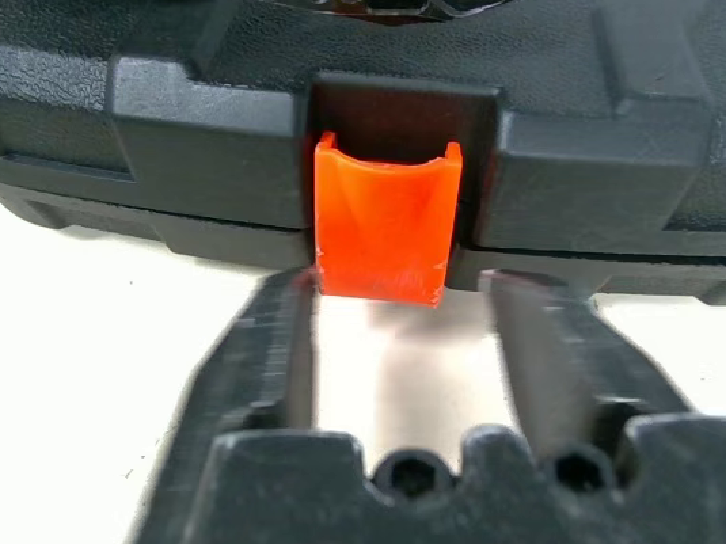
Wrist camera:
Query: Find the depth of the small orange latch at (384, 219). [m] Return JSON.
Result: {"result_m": 0.101}
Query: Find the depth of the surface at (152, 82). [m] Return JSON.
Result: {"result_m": 0.096}
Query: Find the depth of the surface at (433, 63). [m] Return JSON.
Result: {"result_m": 0.096}
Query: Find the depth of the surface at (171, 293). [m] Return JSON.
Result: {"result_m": 0.145}
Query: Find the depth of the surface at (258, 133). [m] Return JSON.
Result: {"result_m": 0.095}
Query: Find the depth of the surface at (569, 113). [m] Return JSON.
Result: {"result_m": 0.092}
